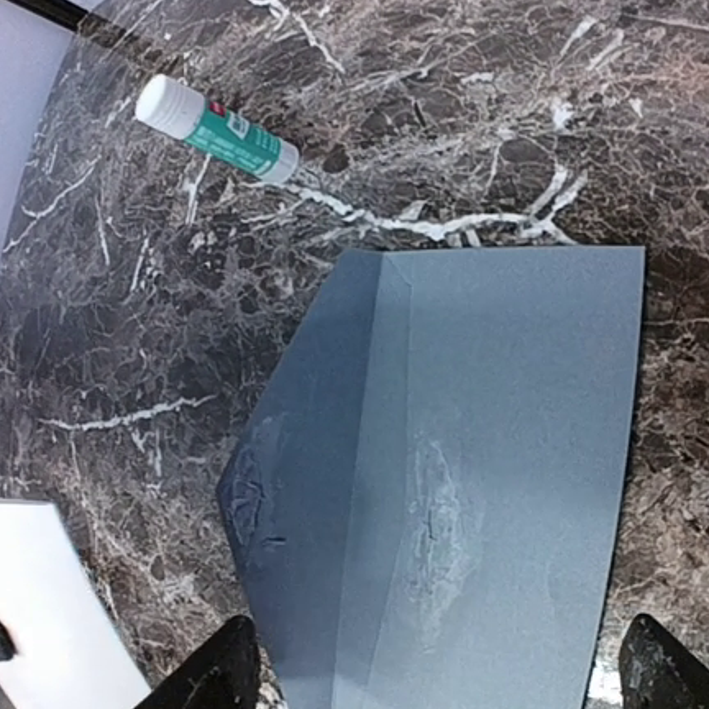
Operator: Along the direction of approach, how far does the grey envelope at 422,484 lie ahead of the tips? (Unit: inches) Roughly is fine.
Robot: Around 4in.
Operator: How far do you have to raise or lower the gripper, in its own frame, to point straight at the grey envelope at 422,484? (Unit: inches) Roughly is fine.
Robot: Down: 2in.
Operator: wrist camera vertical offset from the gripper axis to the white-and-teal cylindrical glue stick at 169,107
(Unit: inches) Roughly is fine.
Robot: Up: 4in.
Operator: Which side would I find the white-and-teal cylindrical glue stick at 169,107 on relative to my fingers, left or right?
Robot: Left.
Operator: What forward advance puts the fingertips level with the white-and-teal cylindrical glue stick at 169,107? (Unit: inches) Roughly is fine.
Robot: Around 7in.
